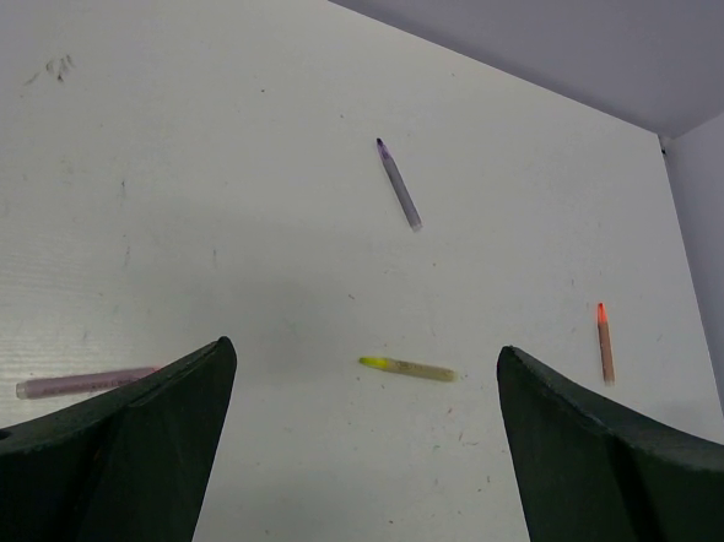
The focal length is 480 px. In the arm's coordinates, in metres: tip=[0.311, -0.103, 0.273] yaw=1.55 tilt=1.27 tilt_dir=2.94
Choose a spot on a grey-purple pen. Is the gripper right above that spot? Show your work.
Grey-purple pen: at (390, 166)
Going straight down, the gripper lands at: (205, 418)
Error right in the image ≈ 0.150 m
Error up in the image ≈ 0.268 m
Image right, in the arm's axes = (cos(yaw), sin(yaw)) = (cos(1.55), sin(1.55)) = (0.021, 1.000)
Image up, in the arm's axes = (-sin(yaw), cos(yaw)) = (-1.000, 0.021)
Move = error right × image right + error up × image up = 0.150 × (0.021, 1.000) + 0.268 × (-1.000, 0.021) = (-0.265, 0.156) m
New position = tip + move = (0.311, -0.103) + (-0.265, 0.156) = (0.046, 0.053) m
Length of the move = √((-0.265)² + 0.156²) = 0.308 m
Lined up (within 0.02 m)? 0.308 ≥ 0.02, so no
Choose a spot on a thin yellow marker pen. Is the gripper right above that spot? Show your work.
Thin yellow marker pen: at (388, 364)
Going straight down, the gripper lands at: (205, 418)
Error right in the image ≈ 0.156 m
Error up in the image ≈ 0.058 m
Image right, in the arm's axes = (cos(yaw), sin(yaw)) = (cos(1.55), sin(1.55)) = (0.021, 1.000)
Image up, in the arm's axes = (-sin(yaw), cos(yaw)) = (-1.000, 0.021)
Move = error right × image right + error up × image up = 0.156 × (0.021, 1.000) + 0.058 × (-1.000, 0.021) = (-0.055, 0.157) m
New position = tip + move = (0.311, -0.103) + (-0.055, 0.157) = (0.256, 0.054) m
Length of the move = √((-0.055)² + 0.157²) = 0.166 m
Lined up (within 0.02 m)? 0.166 ≥ 0.02, so no
